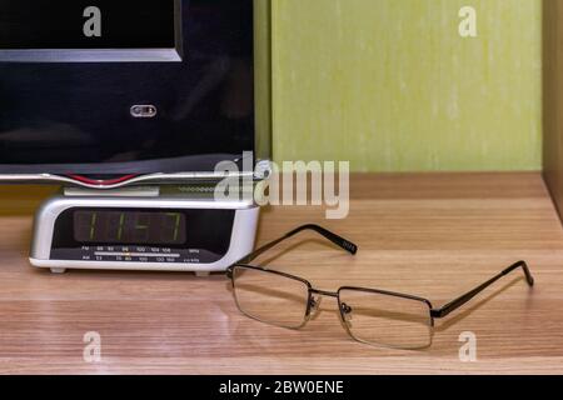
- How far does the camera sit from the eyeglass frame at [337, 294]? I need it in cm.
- I'd estimate 101.5cm.
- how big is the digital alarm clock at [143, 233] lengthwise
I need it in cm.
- It measures roughly 15.0cm.
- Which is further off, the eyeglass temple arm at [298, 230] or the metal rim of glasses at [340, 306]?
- I think the eyeglass temple arm.
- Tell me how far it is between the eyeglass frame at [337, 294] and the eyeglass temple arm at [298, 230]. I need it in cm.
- 18.0cm or so.
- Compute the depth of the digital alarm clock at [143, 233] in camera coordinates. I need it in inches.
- It's about 42.8in away.
